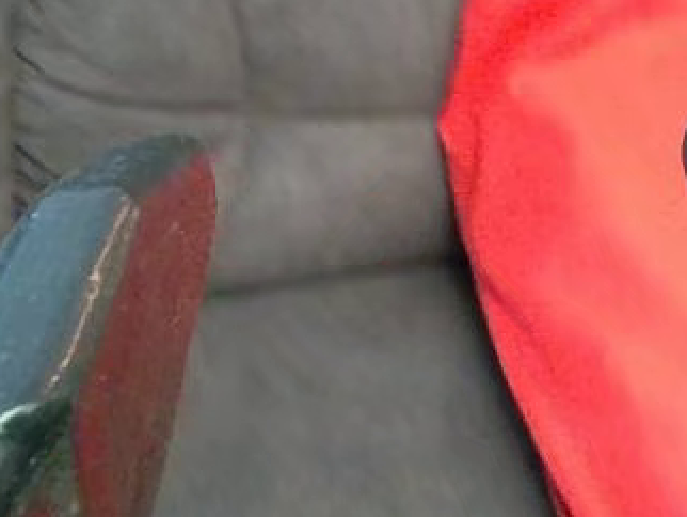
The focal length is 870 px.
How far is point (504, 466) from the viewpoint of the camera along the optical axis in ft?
1.768

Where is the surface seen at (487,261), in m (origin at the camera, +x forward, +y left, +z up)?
(0.563, -0.092, -0.001)

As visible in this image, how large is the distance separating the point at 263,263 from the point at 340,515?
0.184 metres

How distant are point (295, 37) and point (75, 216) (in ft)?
1.627

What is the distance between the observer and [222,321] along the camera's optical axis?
1.970 feet

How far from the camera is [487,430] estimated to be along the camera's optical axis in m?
0.556

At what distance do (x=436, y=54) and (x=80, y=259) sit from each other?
0.540m

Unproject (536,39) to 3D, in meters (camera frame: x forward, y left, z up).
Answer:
(0.578, -0.131, 0.149)

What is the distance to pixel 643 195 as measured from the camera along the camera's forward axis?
529 millimetres

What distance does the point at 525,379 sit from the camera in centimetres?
52.3

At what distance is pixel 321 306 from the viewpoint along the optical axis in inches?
24.36

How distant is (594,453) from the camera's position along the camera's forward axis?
472mm

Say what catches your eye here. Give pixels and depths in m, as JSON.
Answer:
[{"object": "red cushion", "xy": [638, 293], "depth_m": 0.495}]

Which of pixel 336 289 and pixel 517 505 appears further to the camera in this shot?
pixel 336 289

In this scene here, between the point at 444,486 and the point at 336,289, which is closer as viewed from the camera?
the point at 444,486

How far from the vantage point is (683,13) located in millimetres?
618

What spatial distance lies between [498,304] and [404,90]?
0.514 ft
